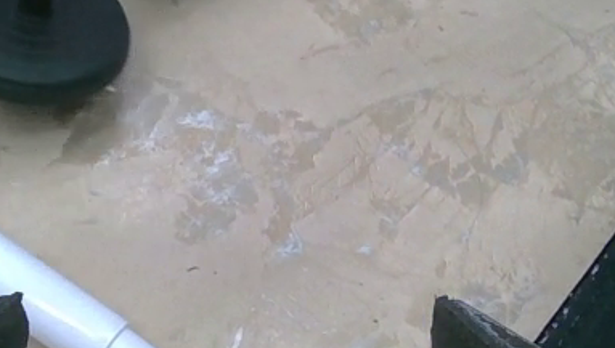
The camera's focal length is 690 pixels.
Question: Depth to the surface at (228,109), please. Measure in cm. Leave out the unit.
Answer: 45.0

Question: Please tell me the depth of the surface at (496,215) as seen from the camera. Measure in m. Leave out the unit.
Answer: 0.461

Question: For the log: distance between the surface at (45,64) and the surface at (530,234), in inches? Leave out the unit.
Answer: 12.5

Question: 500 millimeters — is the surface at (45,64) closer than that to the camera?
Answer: Yes.

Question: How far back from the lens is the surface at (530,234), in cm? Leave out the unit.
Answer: 46.1

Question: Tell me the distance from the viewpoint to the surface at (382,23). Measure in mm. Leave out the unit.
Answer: 536

